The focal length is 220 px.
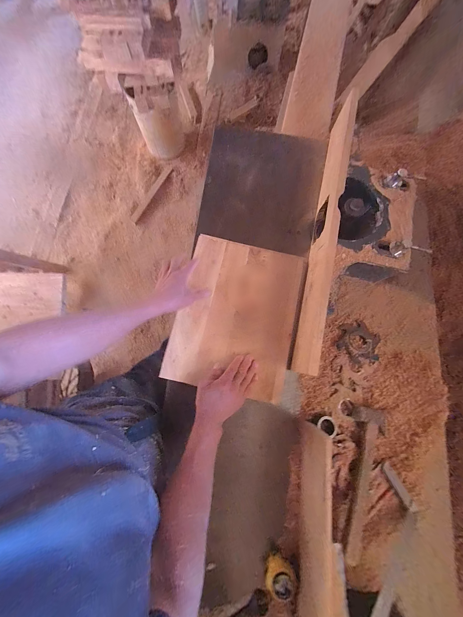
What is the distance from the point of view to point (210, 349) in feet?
1.78

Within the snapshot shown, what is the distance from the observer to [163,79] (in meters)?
1.11

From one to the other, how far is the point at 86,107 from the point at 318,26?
189.6 cm

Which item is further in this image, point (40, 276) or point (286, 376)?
point (40, 276)

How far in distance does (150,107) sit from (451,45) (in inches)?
69.40

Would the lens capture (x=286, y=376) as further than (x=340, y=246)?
Yes

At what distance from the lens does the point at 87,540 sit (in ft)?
0.65

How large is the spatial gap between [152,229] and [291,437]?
142.4cm

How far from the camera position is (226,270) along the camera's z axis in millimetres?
583

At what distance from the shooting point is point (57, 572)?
167mm

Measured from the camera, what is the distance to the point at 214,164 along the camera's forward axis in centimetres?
66.7

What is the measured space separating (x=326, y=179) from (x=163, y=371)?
69.0cm

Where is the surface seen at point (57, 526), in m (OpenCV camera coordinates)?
(-0.144, 0.180, 0.182)

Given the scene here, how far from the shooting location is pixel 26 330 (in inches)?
12.37

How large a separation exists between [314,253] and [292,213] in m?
0.17

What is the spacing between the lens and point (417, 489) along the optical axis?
1.610 ft

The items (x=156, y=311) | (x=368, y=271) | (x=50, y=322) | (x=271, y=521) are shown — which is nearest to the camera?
(x=50, y=322)

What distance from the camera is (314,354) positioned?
0.44 metres

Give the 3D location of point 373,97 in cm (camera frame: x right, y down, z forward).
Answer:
(99.6, -148.2, 154.2)

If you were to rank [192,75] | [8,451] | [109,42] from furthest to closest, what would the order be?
[192,75] > [109,42] > [8,451]

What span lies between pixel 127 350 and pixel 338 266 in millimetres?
1229

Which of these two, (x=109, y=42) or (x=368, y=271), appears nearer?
(x=368, y=271)

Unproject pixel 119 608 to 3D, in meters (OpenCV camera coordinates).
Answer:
(-0.096, 0.257, 0.188)
